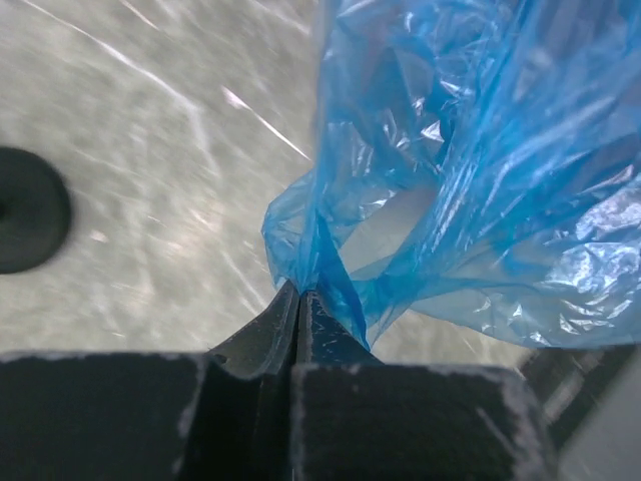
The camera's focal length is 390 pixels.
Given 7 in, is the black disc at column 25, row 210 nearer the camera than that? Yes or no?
No.
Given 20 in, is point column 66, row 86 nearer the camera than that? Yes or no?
Yes.
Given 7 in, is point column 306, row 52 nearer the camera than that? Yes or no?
No.
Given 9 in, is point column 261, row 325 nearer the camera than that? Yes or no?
Yes.
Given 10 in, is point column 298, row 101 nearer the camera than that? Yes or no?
No.
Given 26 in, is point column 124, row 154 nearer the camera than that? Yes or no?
Yes.
